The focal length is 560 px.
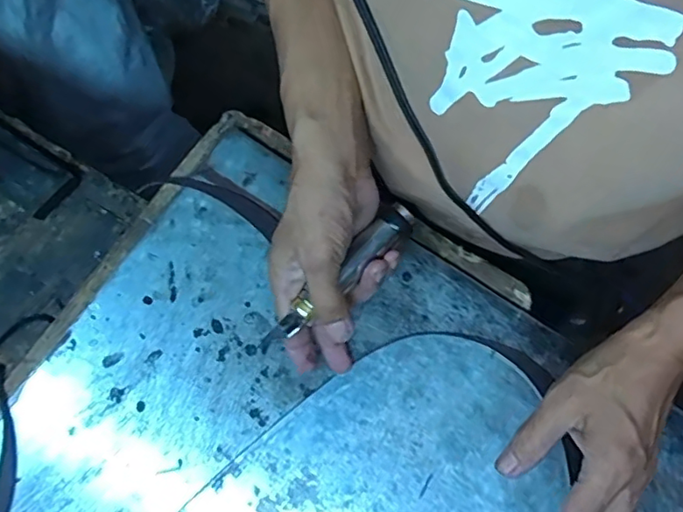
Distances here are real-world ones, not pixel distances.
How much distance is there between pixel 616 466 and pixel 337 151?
0.253 meters

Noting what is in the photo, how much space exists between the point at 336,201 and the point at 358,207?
0.027 meters

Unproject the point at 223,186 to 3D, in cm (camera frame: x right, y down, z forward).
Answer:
(-10.1, -6.0, 48.6)

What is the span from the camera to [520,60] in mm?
258

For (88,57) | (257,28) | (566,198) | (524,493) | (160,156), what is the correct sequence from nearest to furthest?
(566,198), (524,493), (88,57), (160,156), (257,28)

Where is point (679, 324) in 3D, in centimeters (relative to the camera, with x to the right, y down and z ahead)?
(20.4, 4.1, 33.5)

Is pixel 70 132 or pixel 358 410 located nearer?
pixel 358 410

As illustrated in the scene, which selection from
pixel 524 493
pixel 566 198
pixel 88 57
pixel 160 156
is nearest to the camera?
pixel 566 198

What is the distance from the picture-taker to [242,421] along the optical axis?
43.9 cm

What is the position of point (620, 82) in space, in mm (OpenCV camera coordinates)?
(124, -77, 244)

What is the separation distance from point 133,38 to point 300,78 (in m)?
0.917

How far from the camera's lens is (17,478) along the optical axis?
0.438 m

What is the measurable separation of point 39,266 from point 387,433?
340 millimetres

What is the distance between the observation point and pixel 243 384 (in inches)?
17.60

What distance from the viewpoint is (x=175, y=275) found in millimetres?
472

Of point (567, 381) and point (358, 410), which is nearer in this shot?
point (567, 381)

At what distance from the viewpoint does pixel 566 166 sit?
30.8 centimetres

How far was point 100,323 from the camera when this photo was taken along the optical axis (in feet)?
1.526

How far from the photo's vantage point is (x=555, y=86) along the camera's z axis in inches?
10.38

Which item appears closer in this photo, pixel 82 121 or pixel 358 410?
pixel 358 410

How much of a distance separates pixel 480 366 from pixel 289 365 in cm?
14.8

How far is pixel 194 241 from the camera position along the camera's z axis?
0.477 meters

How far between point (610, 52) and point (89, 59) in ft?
3.497
